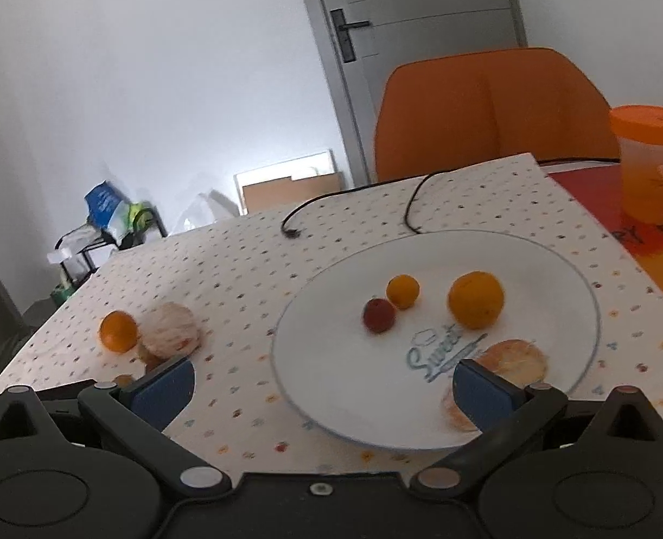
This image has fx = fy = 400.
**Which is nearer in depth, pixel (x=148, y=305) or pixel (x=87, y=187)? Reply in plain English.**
Pretty sure it's pixel (x=148, y=305).

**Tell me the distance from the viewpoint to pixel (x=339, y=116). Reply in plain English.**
164.8 cm or so.

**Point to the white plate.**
(x=337, y=416)

